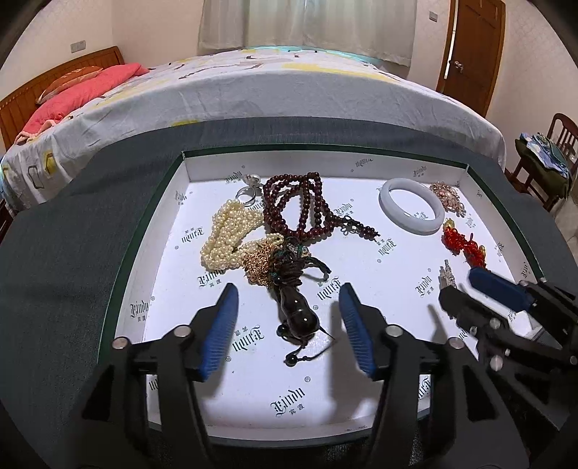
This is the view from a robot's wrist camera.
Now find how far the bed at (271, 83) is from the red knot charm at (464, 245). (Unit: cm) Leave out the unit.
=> 39.9
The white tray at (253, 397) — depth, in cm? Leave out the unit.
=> 9.2
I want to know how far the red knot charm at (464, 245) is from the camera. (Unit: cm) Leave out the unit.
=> 15.3
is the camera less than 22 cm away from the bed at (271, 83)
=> No.
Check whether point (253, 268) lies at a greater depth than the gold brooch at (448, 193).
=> No.
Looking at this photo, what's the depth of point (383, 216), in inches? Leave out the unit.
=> 7.2
